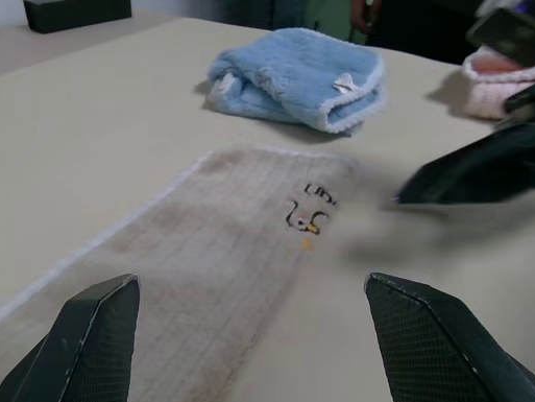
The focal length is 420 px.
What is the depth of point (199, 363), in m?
0.169
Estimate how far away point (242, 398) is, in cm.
15.8
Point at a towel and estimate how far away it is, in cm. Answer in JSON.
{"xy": [299, 75], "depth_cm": 35.8}
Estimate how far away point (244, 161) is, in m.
0.308
